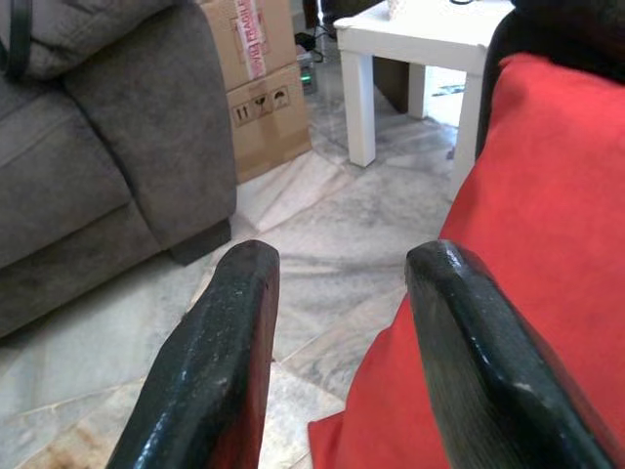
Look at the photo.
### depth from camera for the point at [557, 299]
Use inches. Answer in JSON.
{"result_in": 10.6}

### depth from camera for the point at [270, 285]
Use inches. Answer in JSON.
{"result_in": 3.3}

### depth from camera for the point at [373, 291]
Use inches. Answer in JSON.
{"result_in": 29.2}

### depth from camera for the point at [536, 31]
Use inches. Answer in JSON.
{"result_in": 13.4}

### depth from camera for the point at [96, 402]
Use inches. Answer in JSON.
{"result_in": 25.9}

